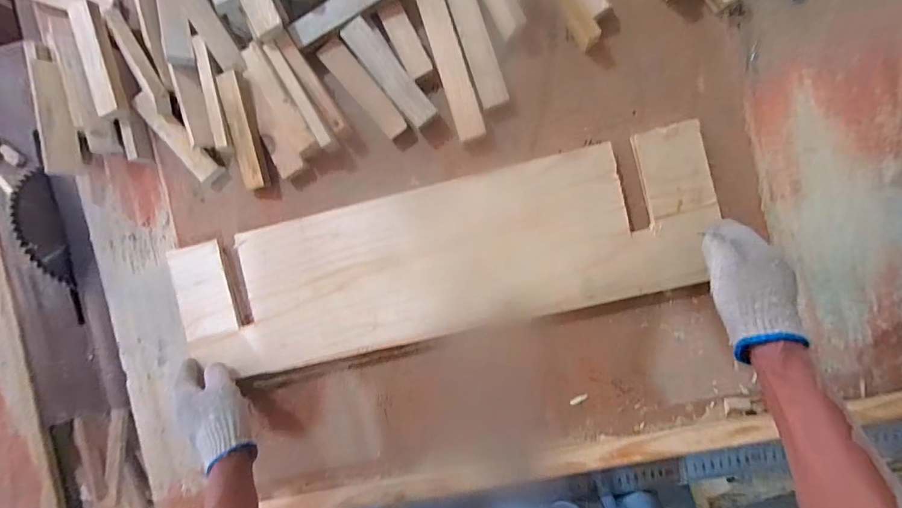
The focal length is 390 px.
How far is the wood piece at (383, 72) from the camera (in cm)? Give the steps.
Endpoints: (350, 22), (429, 121)
True size ≈ 16.7 cm
Size in the image = √((429 - 350)² + (121 - 22)²) = 127 px
Distance from the camera = focal length · true size / size in the image = 390 · 16.7 / 127 = 51.3 cm
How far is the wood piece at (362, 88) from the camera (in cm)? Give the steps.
Endpoints: (325, 43), (403, 133)
True size ≈ 16.3 cm
Size in the image = √((403 - 325)² + (133 - 43)²) = 119 px
Distance from the camera = focal length · true size / size in the image = 390 · 16.3 / 119 = 53.4 cm
